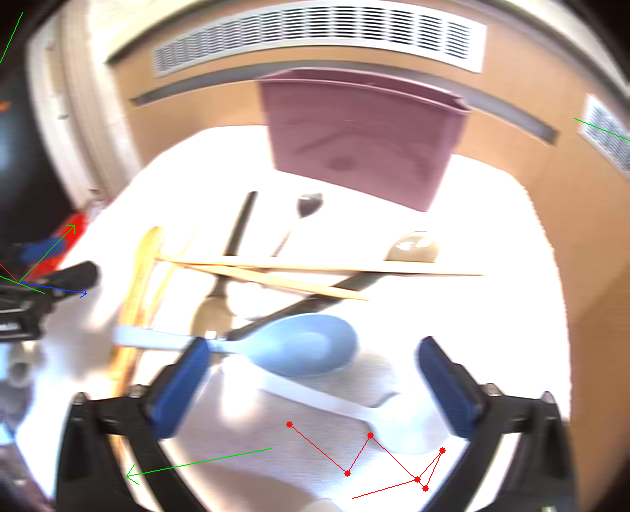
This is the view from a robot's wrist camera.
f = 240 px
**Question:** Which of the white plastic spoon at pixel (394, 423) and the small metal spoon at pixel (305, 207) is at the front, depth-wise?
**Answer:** white plastic spoon

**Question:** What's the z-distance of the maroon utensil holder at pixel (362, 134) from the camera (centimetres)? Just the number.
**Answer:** 17.8

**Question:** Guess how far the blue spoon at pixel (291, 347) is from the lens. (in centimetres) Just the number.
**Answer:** 13.0

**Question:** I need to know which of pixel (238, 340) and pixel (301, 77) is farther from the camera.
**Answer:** pixel (301, 77)

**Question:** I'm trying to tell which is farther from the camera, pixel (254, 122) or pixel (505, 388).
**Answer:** pixel (254, 122)

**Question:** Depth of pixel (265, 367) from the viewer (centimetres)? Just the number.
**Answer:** 13.1

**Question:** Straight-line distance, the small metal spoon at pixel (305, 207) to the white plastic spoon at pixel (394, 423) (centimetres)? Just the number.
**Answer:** 18.0

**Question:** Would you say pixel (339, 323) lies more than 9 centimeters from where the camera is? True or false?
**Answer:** True.

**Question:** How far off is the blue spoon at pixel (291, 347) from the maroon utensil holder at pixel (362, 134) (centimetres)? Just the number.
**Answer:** 17.0

